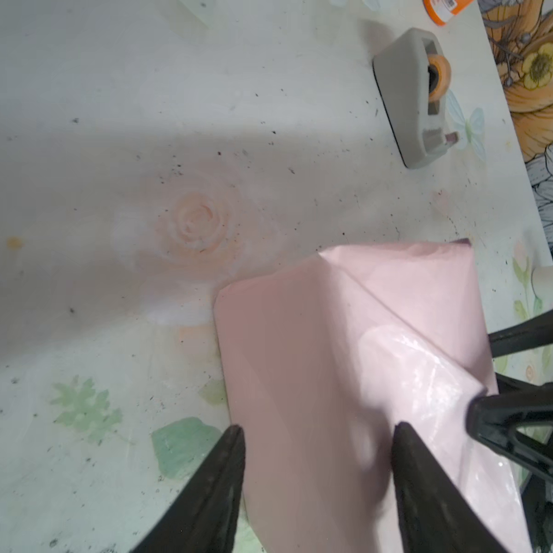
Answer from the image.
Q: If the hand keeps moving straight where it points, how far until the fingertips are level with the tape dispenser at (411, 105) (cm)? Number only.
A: 28.8
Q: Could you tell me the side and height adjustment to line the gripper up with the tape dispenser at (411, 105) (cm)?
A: right by 9.7, up by 8.3
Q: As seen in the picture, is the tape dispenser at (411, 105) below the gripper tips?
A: no
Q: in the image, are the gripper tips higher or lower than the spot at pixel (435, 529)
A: higher
